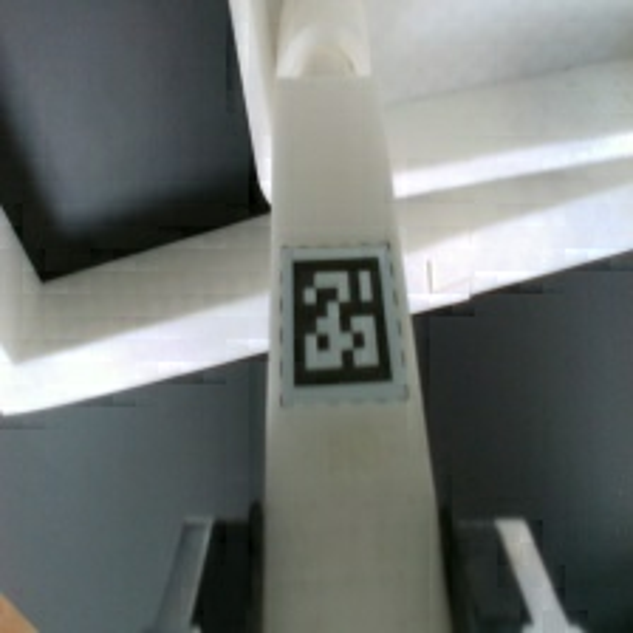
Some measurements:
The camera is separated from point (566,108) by 0.169 metres.
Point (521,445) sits 0.284 metres from the camera.
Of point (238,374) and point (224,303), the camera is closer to point (224,303).
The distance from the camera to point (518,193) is 0.168 metres.
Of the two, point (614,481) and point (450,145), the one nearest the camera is point (450,145).
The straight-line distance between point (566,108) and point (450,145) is 0.043 metres.
